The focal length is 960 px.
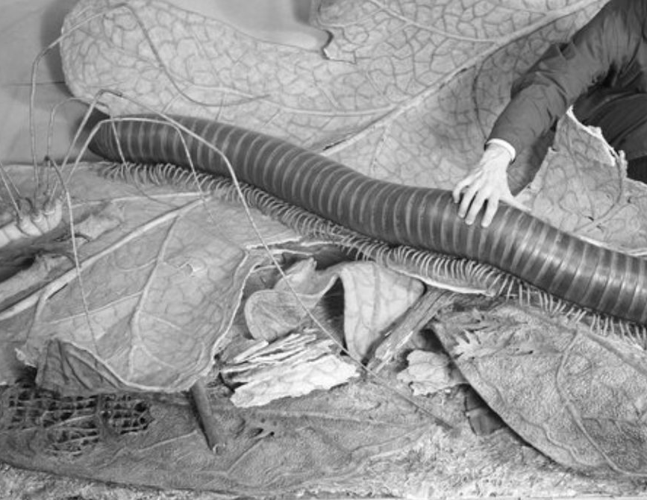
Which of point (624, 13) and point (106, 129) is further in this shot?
point (106, 129)

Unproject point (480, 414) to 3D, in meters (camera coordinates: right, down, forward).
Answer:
(0.39, 0.40, 2.36)

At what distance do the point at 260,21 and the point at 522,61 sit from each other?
914 millimetres

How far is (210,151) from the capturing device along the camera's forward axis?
293 centimetres

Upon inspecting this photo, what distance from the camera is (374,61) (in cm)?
306

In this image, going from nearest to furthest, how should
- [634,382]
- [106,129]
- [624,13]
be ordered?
[634,382]
[624,13]
[106,129]

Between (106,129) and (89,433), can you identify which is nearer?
(89,433)

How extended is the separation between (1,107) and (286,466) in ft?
5.83

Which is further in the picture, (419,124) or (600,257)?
(419,124)

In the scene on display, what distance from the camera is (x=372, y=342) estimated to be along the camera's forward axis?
246cm

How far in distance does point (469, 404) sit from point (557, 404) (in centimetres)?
25

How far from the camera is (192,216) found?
2830 mm

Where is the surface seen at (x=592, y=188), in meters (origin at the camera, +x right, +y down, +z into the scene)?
(0.78, -0.18, 2.71)

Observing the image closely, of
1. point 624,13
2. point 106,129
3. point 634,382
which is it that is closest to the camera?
point 634,382

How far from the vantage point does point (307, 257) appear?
2.73 m

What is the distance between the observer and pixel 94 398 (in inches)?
95.9

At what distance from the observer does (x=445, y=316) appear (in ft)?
8.18

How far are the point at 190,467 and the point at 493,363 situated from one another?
75cm

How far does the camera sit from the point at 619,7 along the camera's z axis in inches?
105

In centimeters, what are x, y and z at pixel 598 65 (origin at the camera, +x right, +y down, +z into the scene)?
(79, -53, 267)

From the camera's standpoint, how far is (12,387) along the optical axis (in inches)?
96.9

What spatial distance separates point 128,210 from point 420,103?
978mm

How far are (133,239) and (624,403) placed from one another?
139cm
